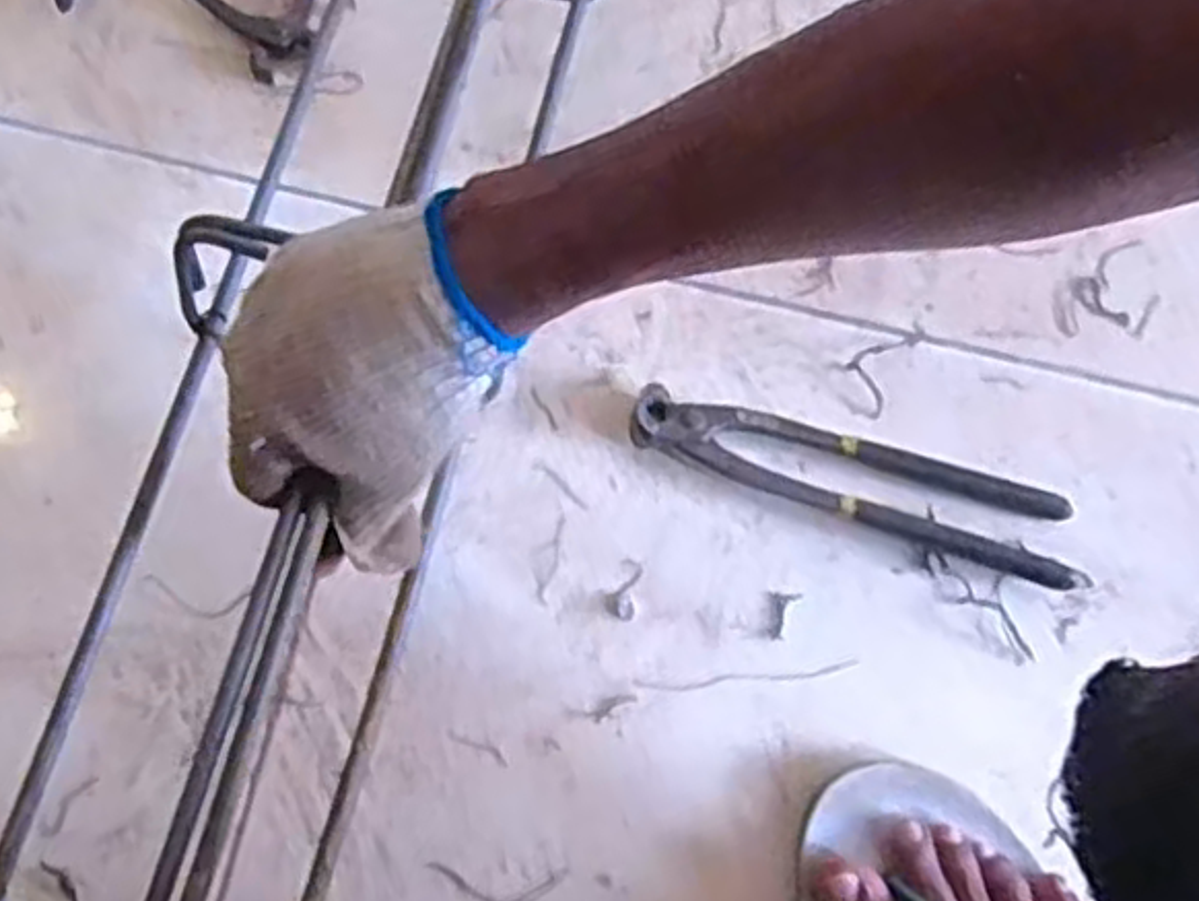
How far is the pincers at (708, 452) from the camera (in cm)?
61.6
